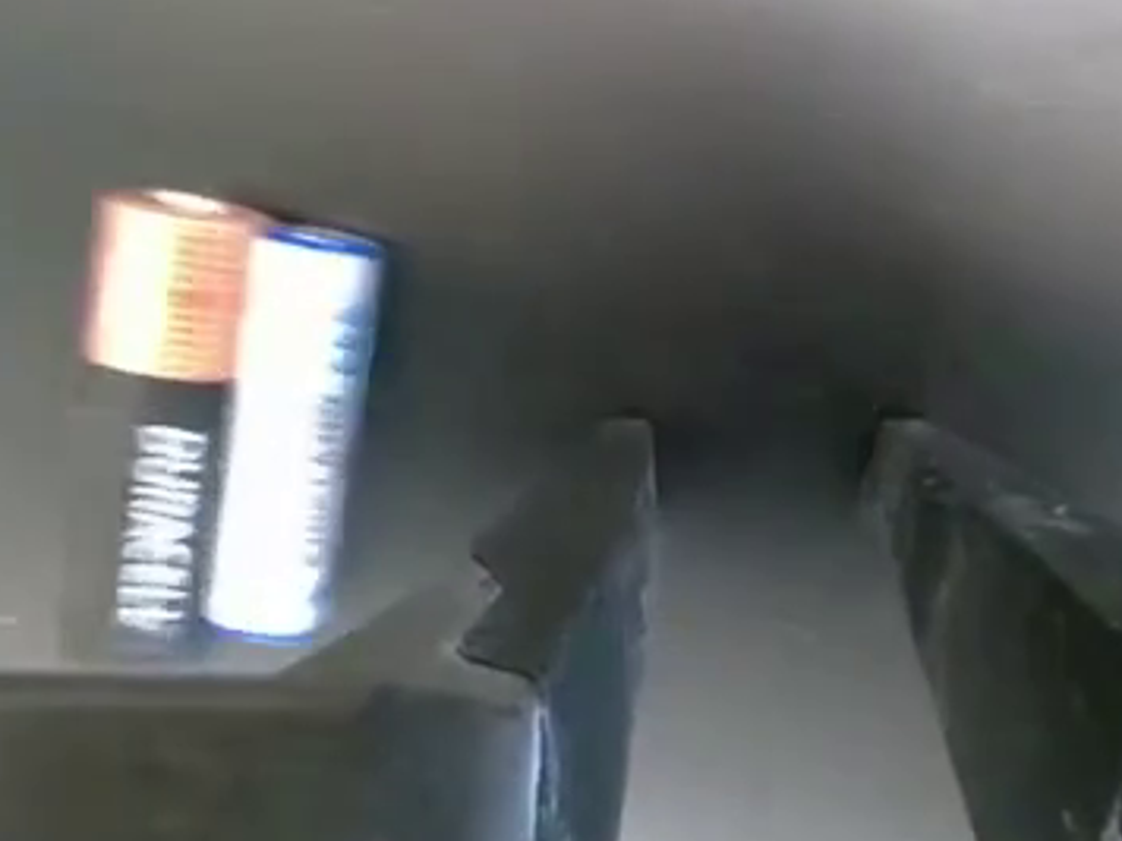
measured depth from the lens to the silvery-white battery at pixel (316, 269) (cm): 8.4
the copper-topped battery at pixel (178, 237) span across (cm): 1.2
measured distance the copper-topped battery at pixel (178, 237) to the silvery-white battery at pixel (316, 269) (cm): 1.3
